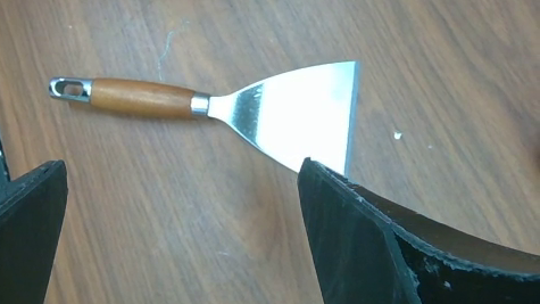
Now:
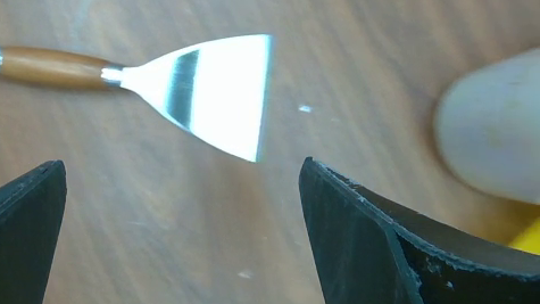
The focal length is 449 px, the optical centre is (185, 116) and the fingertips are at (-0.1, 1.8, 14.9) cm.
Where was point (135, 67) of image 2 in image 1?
[222, 97]
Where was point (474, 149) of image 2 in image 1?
out of view
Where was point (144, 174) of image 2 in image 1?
[230, 203]
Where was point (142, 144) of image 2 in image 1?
[227, 172]
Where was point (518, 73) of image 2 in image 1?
out of view
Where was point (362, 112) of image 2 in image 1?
[461, 138]
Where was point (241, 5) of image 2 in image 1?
[326, 33]
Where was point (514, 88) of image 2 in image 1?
out of view
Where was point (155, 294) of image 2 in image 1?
out of view
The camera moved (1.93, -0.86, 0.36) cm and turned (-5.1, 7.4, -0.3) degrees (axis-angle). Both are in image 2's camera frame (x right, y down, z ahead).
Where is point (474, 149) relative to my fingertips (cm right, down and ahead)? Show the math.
In image 1: out of view, so can't triangulate
Estimated depth ≈ 24.8 cm
Right of the camera ≈ 16.2 cm
Down from the camera ≈ 1.9 cm
Offset = (right, down, depth) − fingertips = (16.2, 1.9, 24.8) − (-0.1, 1.8, 14.9) = (16.3, 0.1, 9.9) cm
Would closing now pinch that exact spot? no
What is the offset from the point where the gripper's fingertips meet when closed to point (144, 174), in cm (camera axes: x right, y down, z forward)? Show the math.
In image 1: (230, 203)
Lens distortion: small
With the camera's turn undone = (230, 203) rotated by (5.1, -7.4, 0.3) degrees = (171, 162)
Disparity in x = 171 − 144 = 27 px
Pixels from centre = 171 − 185 = -14 px
Depth = (focal length × move right − pixels from centre × move ahead) ÷ disparity = (449 × 1.93 − (-14) × 0.36) ÷ 27 = (866.57 − (-5.04)) ÷ 27 = 871.61 ÷ 27 = 32.3 cm
Right of the camera = (x − centre x) × depth ÷ focal length = (144 − 185) × 32.3 ÷ 449 = -2.9 cm
Down from the camera = (y − centre y) × depth ÷ focal length = (174 − 116) × 32.3 ÷ 449 = 4.2 cm
Offset = (right, down, depth) − fingertips = (-2.9, 4.2, 32.3) − (-0.1, 1.8, 14.9) = (-2.8, 2.4, 17.4) cm
Would closing now pinch that exact spot? no
